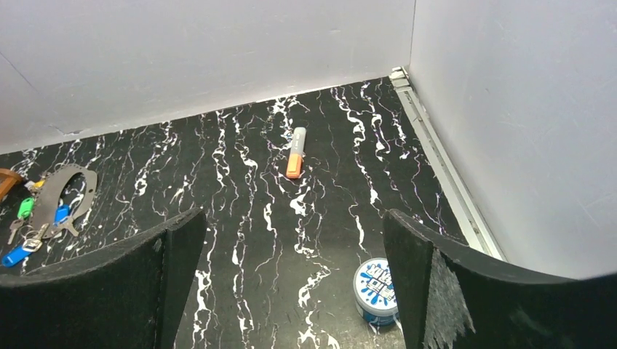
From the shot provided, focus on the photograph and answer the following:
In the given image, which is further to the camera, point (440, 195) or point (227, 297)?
point (440, 195)

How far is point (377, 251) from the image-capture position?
0.465m

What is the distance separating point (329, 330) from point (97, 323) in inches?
15.15

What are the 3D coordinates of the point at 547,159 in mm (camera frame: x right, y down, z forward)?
(256, -19, 335)

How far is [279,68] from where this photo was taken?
0.672 metres

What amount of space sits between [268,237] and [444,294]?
435mm

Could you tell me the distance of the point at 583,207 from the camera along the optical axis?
11.89 inches

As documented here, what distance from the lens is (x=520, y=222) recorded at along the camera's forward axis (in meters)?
0.403

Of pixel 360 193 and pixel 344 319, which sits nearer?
pixel 344 319

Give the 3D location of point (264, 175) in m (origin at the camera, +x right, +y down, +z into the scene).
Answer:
(-0.081, -0.004, 0.577)

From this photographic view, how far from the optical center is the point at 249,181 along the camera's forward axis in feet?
1.885

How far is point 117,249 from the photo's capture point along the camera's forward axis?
0.091 meters

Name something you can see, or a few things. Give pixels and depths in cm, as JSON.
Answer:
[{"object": "metal rail", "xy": [436, 155], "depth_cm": 55.1}, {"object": "blue-and-white disc", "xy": [377, 290], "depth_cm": 36.4}]

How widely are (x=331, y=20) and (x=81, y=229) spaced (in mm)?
605

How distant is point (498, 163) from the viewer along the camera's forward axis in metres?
0.429

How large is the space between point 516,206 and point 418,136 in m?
0.221

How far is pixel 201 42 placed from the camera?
0.610 meters

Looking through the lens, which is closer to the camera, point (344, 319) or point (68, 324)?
point (68, 324)
